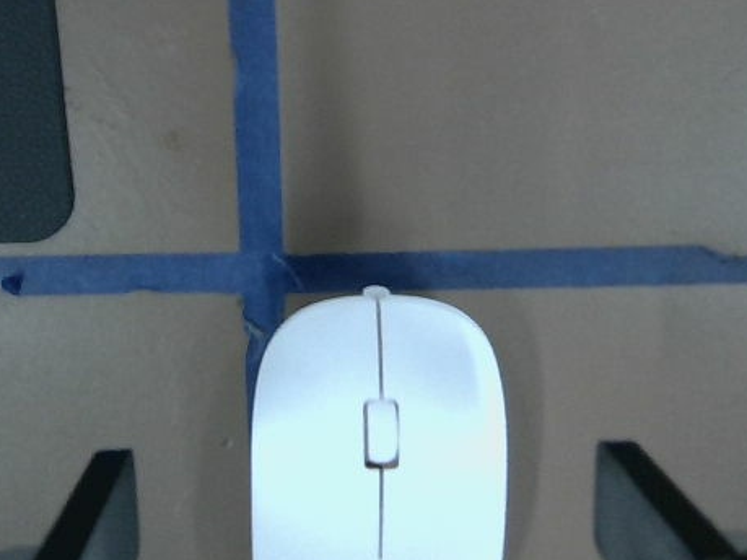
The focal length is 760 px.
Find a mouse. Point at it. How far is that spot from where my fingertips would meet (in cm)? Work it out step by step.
Where the fingertips would meet: at (360, 461), depth ≈ 16.0 cm
Mouse: at (378, 417), depth ≈ 16.4 cm
Ahead = object depth - fingertip depth = 16.4 - 16.0 = 0.4 cm
Right of the fingertips ≈ 0.4 cm
Down from the fingertips ≈ -0.8 cm
Total distance = √(ahead² + right² + down²) = √(0.4² + 0.4² + (-0.8)²) = 1.0 cm
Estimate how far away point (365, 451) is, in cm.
16.5
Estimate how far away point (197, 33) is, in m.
0.160
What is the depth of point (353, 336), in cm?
16.7
